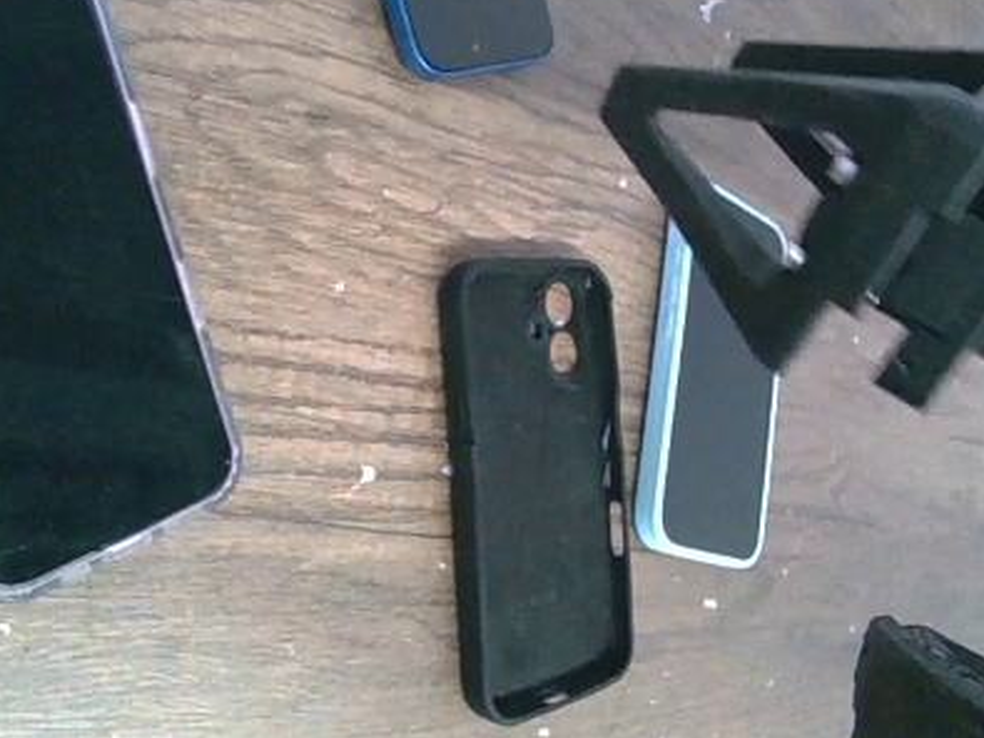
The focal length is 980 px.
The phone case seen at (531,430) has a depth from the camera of 13.1 inches.
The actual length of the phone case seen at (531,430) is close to 6.0 inches.
